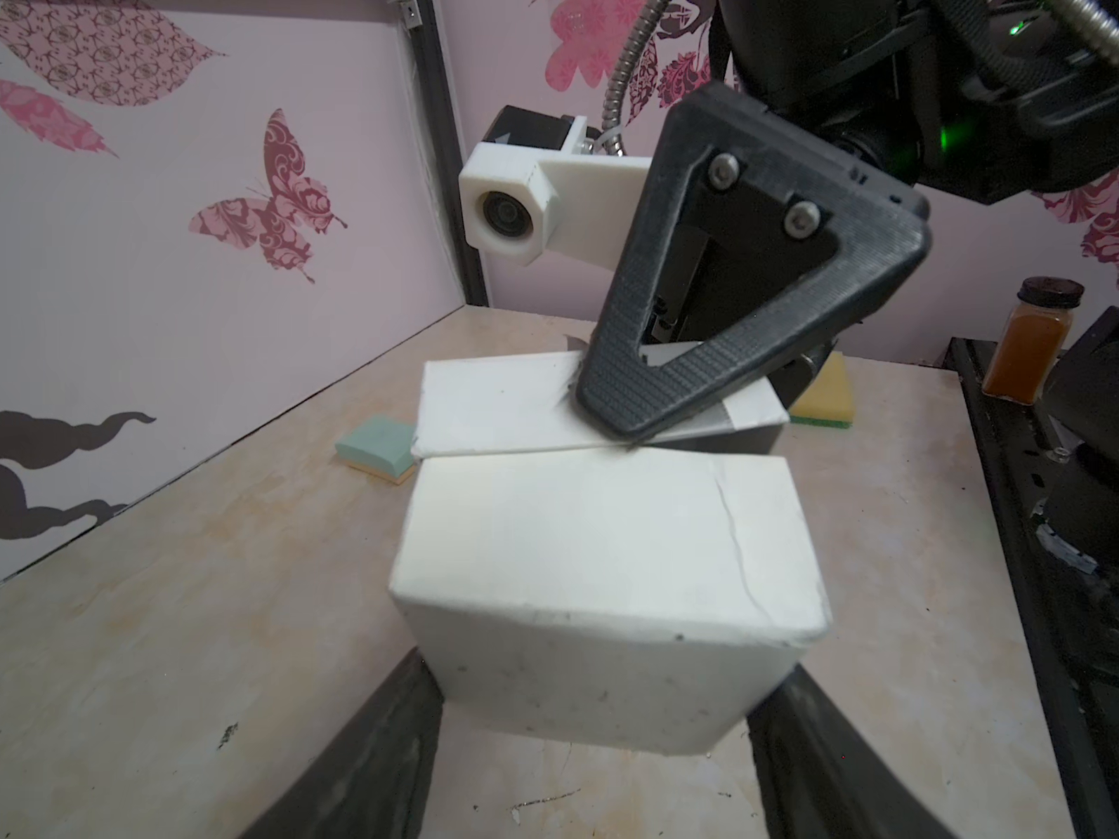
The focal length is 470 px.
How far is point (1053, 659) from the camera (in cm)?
27.6
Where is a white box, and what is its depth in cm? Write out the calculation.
Position in the image: (607, 589)
Edges: (391, 581), (828, 613)
Size in pixels = sqrt((828 - 391)**2 + (613 - 581)**2) = 438 px
True size ~ 6.4 cm
Depth = focal length * true size / size in pixels = 470 * 6.4 / 438 = 6.9 cm
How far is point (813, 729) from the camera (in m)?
0.07
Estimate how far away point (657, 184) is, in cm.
10.9
